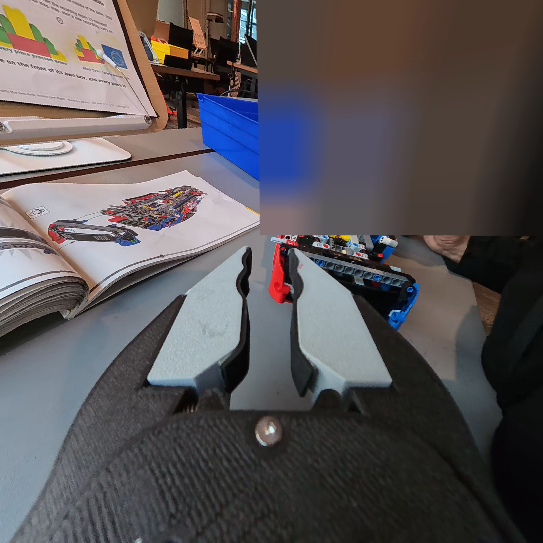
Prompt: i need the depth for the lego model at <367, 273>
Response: 17.9 centimeters

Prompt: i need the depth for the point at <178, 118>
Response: 198.4 centimeters

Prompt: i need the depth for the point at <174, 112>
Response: 286.8 centimeters

